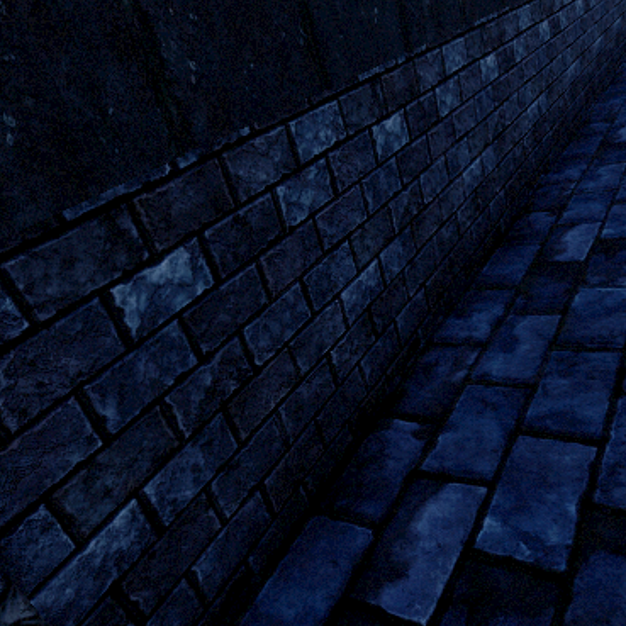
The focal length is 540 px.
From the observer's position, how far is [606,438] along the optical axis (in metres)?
1.69

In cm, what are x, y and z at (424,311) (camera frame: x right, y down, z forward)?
(53, 0, 256)

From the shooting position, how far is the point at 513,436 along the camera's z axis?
1.85 meters

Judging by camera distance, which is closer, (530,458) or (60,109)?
(60,109)

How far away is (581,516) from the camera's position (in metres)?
1.48

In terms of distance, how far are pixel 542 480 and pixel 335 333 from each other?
827mm

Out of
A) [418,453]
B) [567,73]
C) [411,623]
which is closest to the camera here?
[411,623]

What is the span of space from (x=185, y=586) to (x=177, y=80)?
4.24 ft

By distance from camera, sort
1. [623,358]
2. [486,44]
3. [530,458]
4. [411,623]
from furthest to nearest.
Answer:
[486,44], [623,358], [530,458], [411,623]

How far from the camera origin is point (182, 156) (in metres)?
1.39

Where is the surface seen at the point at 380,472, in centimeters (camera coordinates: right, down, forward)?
(24, 56, 185)

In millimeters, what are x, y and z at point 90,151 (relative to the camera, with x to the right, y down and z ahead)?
(-473, -337, 1188)

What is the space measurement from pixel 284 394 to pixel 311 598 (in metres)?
0.60

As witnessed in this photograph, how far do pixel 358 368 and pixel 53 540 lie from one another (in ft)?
4.09

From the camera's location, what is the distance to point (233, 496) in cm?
153

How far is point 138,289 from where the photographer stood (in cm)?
128

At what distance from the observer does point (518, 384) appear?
2.09 m

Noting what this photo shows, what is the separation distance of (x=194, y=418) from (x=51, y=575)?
48 cm

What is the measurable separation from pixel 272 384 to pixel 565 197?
113 inches

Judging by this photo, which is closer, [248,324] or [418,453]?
[248,324]

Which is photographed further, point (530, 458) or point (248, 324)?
point (530, 458)

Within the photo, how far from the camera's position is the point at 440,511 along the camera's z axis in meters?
1.63

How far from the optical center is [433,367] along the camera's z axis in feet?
7.75
